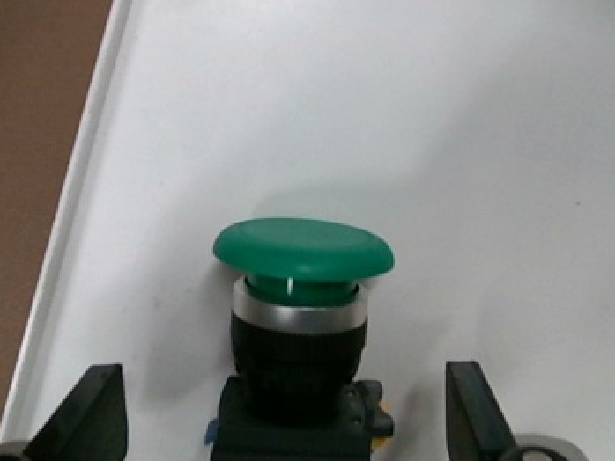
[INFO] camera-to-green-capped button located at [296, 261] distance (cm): 13.3
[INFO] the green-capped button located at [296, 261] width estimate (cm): 3.4
